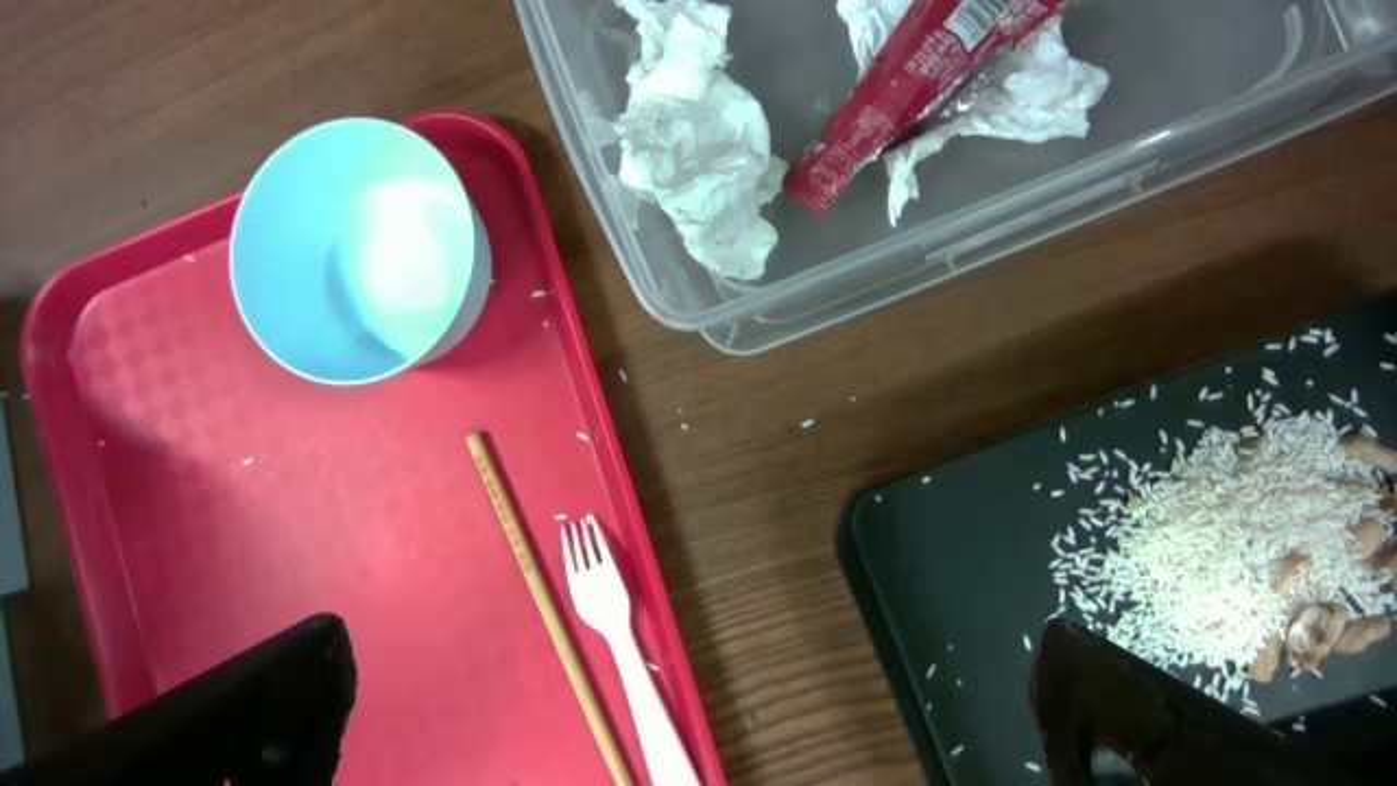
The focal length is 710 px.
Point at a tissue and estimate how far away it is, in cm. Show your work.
Position in the image: (701, 167)
Edge pixels: (621, 139), (769, 139)
Size in pixels = 769 - 621 = 148 px
Actual size ~ 6.3 cm
Depth = focal length * actual size / size in pixels = 710 * 6.3 / 148 = 30.2 cm
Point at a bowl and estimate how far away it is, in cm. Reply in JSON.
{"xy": [361, 243], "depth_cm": 35.8}
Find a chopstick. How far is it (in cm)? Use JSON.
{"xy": [476, 446], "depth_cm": 34.7}
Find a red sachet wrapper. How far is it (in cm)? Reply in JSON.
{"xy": [952, 31], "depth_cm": 29.1}
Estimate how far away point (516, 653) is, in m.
0.342
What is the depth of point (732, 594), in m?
0.329
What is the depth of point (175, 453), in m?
0.374
